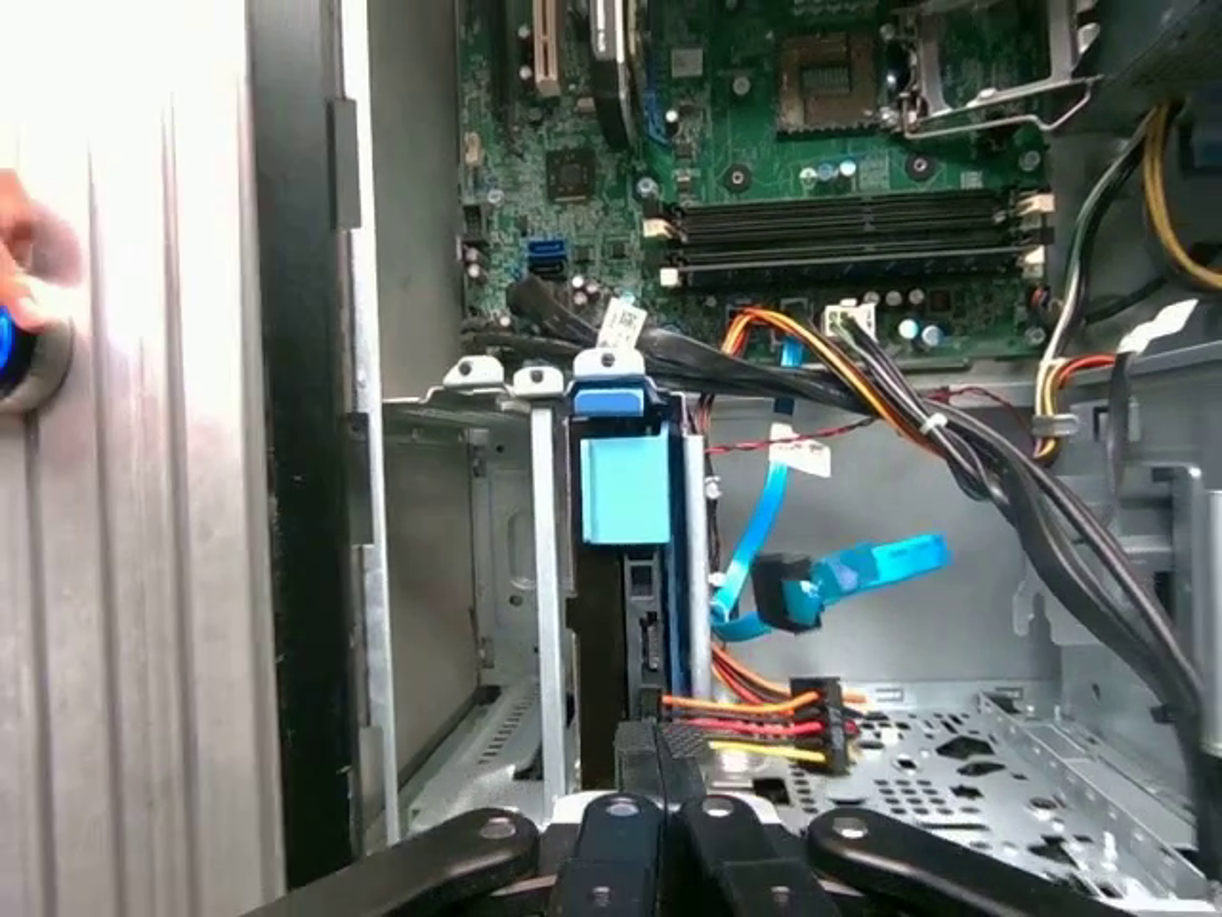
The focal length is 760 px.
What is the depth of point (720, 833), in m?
0.108
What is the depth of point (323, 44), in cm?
17.7
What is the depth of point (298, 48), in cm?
17.7
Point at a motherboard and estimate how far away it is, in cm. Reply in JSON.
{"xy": [701, 157], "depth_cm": 32.2}
